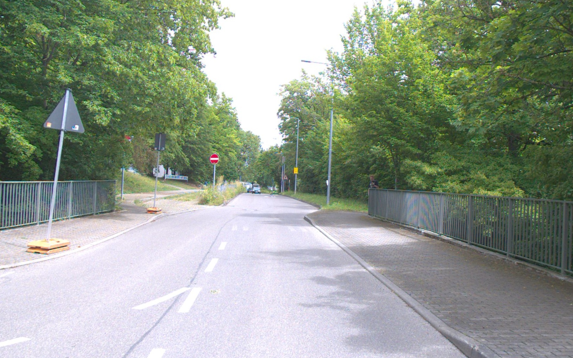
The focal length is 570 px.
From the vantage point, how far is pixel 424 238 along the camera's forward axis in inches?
580

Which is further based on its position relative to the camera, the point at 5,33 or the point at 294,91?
the point at 294,91

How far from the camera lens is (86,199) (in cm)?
1814

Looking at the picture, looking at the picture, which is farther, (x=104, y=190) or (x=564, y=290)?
(x=104, y=190)

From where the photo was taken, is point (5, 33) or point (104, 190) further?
point (104, 190)

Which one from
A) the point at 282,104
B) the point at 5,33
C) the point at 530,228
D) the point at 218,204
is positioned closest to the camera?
the point at 530,228

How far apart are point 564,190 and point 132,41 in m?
13.6

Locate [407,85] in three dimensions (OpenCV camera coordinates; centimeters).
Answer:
(451, -333, 2103)

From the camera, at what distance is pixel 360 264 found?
10.6m

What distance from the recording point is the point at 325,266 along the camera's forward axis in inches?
407

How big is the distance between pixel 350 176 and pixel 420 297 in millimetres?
33561

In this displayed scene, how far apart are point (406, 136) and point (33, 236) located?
12562mm

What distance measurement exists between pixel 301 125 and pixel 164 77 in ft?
160

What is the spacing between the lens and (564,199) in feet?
35.2

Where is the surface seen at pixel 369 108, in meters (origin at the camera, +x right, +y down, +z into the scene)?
(3.38, -2.74, 22.96)

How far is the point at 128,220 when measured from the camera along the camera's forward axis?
743 inches

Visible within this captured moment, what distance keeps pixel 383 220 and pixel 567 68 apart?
1355 centimetres

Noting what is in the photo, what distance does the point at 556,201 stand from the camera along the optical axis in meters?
9.19

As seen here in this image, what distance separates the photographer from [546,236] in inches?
372

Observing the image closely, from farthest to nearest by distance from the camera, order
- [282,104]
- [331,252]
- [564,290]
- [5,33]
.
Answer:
[282,104]
[5,33]
[331,252]
[564,290]

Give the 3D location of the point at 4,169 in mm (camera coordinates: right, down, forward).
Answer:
(-9029, -297, 18304)

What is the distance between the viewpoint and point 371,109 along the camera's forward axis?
20830 millimetres

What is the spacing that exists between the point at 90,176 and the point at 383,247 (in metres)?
10.6
